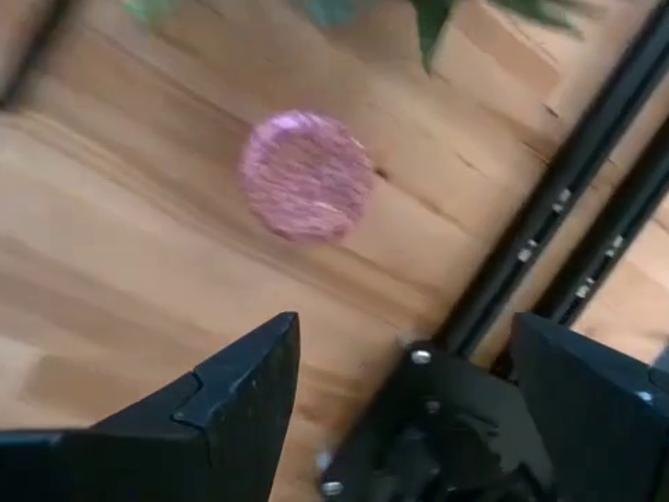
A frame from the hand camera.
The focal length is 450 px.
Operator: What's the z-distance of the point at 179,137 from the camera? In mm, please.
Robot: It's roughly 238 mm from the lens.
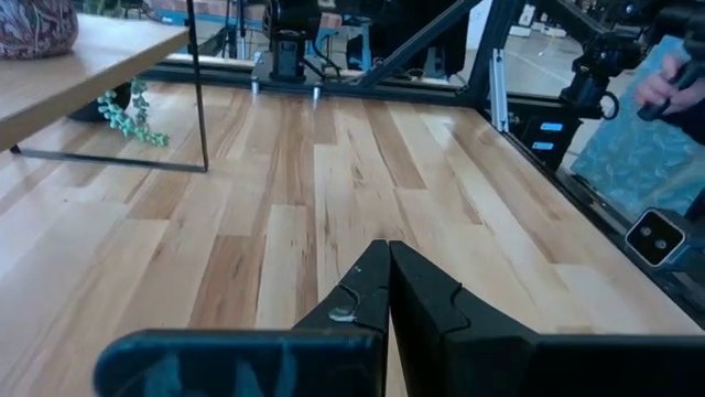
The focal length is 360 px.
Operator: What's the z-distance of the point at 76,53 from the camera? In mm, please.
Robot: It's roughly 226 mm from the lens.
